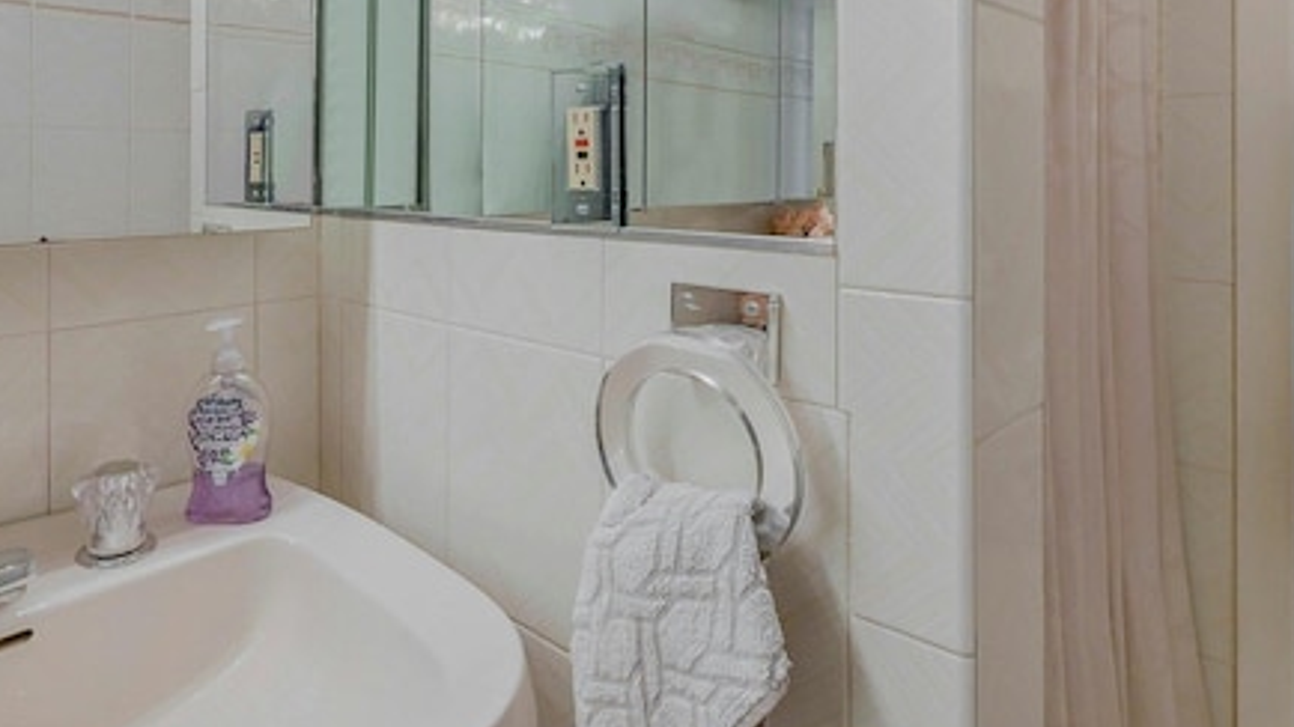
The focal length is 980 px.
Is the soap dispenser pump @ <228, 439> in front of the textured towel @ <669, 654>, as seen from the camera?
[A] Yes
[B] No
[B]
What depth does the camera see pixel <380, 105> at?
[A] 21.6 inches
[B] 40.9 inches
[B]
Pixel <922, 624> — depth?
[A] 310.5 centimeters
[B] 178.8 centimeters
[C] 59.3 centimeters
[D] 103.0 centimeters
[C]
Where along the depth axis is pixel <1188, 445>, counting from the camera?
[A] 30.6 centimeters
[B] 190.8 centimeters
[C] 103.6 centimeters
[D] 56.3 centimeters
[C]
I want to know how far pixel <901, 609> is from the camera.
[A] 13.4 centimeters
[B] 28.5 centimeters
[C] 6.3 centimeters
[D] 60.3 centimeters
[D]
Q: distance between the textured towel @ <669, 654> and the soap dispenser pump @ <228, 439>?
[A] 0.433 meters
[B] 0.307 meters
[A]
